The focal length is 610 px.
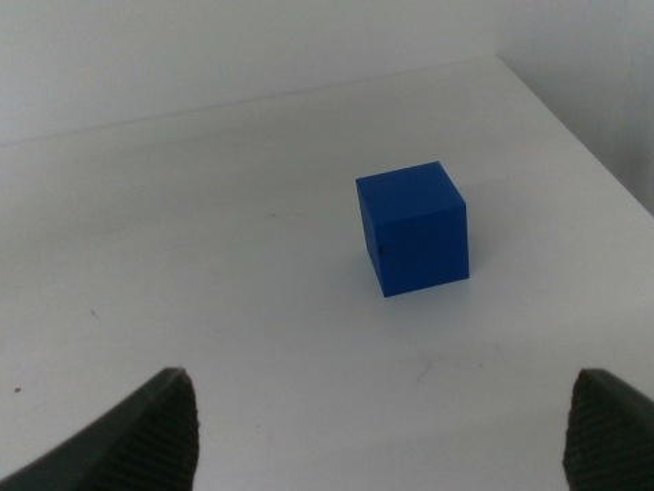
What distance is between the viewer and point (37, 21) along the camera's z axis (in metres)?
0.574

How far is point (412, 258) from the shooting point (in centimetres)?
33.4

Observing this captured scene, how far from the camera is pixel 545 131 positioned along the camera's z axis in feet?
1.563

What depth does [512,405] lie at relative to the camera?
0.895 ft

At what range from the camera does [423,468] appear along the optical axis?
255mm

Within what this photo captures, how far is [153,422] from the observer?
9.6 cm

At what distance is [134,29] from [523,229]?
412 mm

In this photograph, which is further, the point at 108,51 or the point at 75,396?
the point at 108,51

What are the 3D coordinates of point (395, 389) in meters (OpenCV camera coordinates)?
(0.033, 0.069, 0.292)

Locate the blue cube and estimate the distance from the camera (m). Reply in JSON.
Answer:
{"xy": [413, 227], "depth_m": 0.322}

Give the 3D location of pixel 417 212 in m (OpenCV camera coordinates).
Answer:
(0.047, -0.017, 0.321)

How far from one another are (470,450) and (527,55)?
481mm

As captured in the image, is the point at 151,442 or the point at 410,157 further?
the point at 410,157

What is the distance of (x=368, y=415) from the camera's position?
28.3 centimetres

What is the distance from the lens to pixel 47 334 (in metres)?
0.373

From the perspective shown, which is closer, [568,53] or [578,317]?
[578,317]

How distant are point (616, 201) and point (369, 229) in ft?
0.542

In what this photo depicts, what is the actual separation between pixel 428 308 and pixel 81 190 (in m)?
0.337
